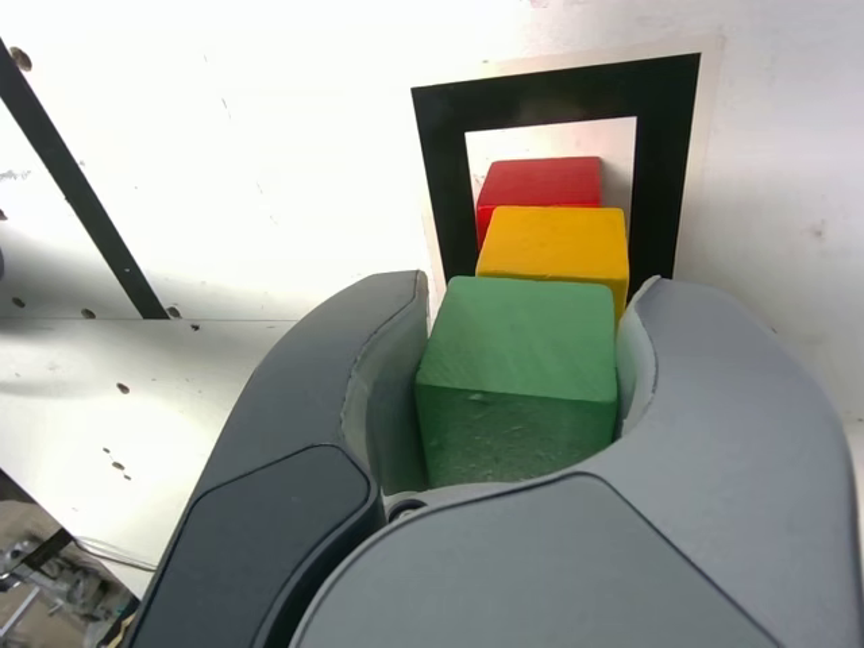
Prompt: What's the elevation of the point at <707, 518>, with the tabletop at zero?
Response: 16.2 centimetres

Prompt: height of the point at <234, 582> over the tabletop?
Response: 17.6 centimetres

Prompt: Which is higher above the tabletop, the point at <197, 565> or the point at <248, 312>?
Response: the point at <197, 565>

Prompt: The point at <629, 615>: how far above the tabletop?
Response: 17.4 centimetres

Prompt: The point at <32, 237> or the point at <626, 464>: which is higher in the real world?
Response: the point at <626, 464>

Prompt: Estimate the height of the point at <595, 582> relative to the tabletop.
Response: 17.2 centimetres

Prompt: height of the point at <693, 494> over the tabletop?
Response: 15.9 centimetres

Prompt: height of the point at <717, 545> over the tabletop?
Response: 16.5 centimetres

